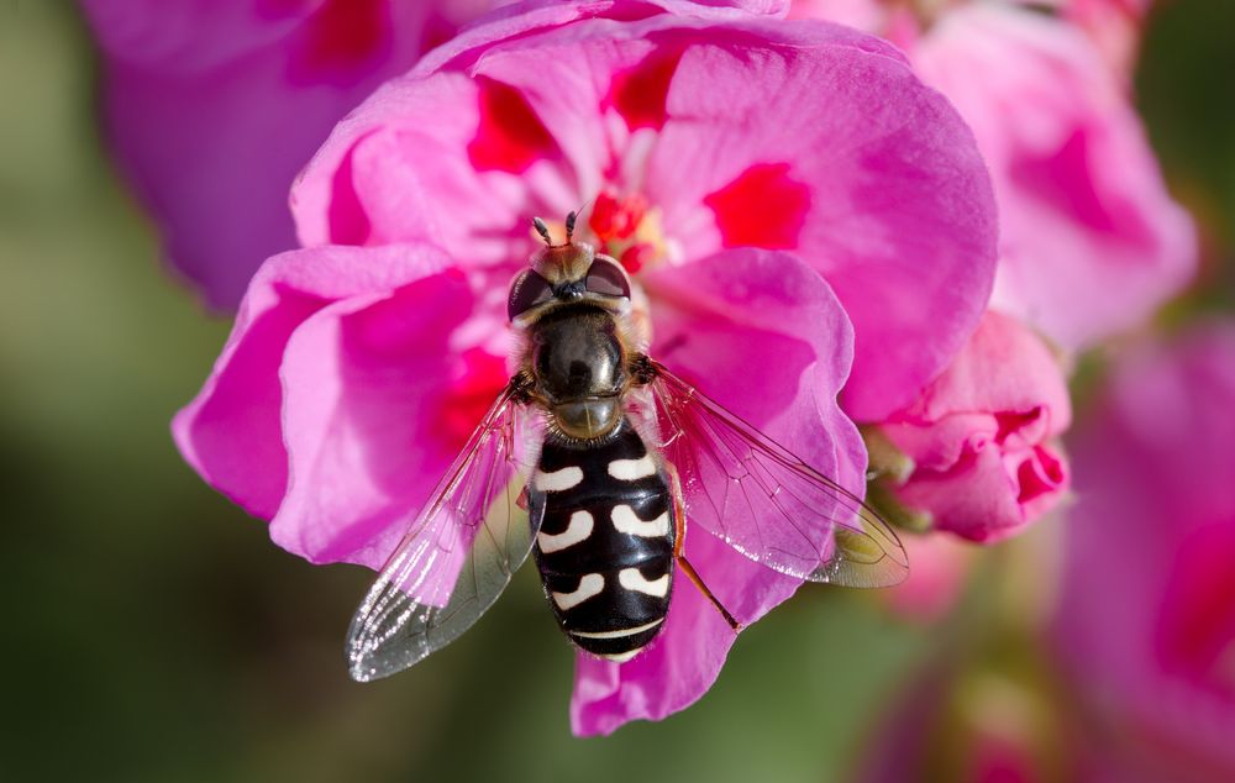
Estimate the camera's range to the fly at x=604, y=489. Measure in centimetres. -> About 8.0 cm.
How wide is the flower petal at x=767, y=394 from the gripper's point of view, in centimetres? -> About 0.8 cm.
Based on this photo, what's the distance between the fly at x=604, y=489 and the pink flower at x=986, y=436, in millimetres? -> About 12 mm.
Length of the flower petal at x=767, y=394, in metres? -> About 0.015 m.
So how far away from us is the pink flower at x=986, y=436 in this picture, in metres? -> About 0.079 m.
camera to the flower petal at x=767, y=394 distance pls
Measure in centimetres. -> About 8.0 cm.
